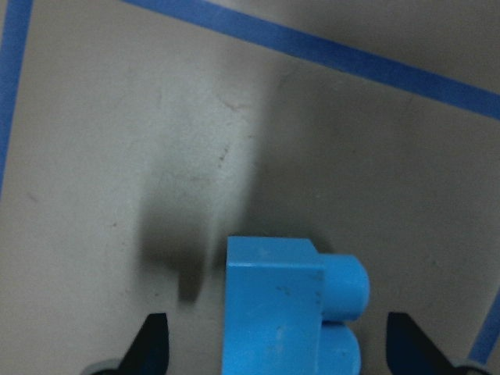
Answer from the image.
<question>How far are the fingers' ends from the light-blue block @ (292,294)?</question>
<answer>roughly 34 millimeters</answer>
